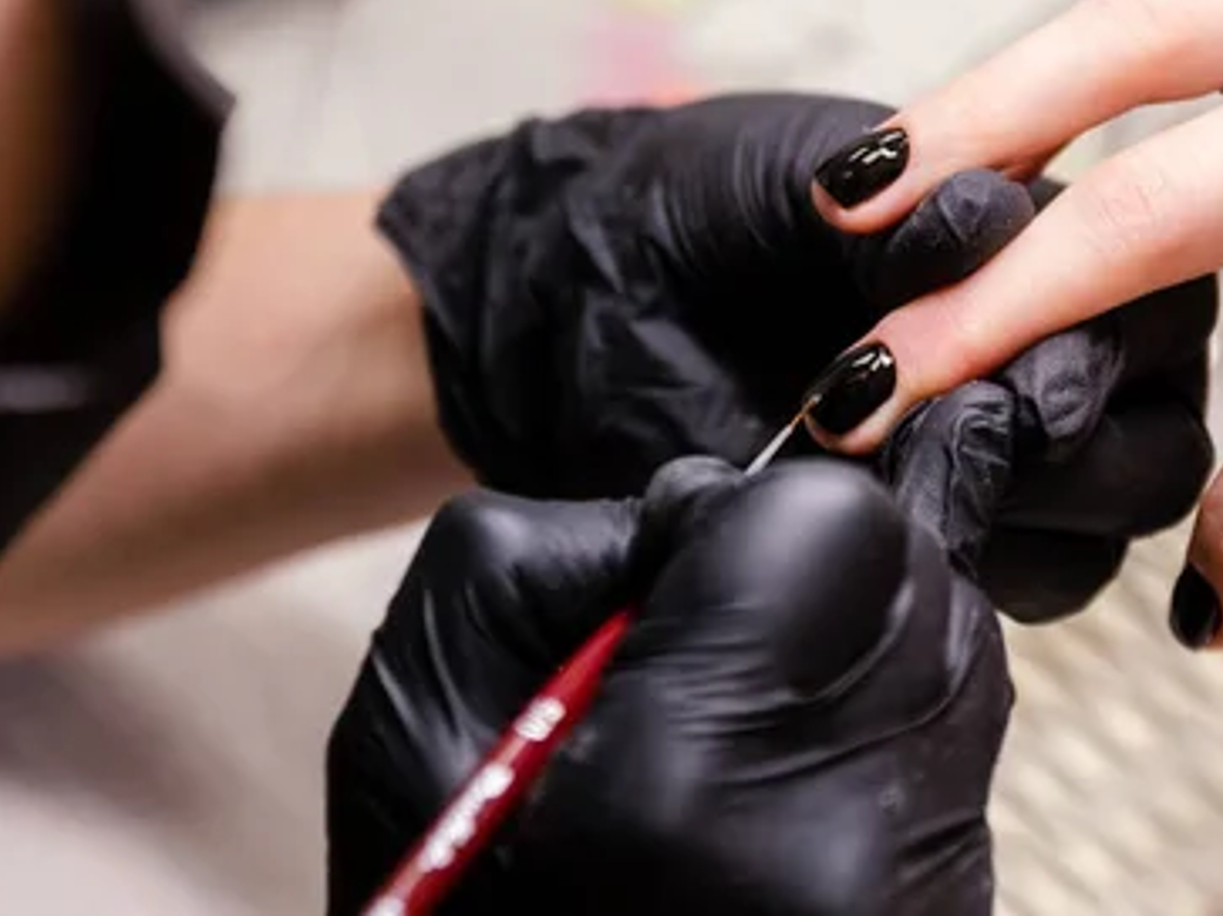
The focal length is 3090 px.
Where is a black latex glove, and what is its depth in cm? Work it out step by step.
Pixel: (753, 304)
Opposite edges: (382, 217), (1211, 459)
Size in the image = √((1211 − 382)² + (459 − 217)²) = 864 px
True size ≈ 12.7 cm
Distance = focal length × true size / size in the image = 3090 × 12.7 / 864 = 45.4 cm
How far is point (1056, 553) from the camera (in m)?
0.444
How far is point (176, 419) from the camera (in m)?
0.525
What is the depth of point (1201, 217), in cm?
41.3
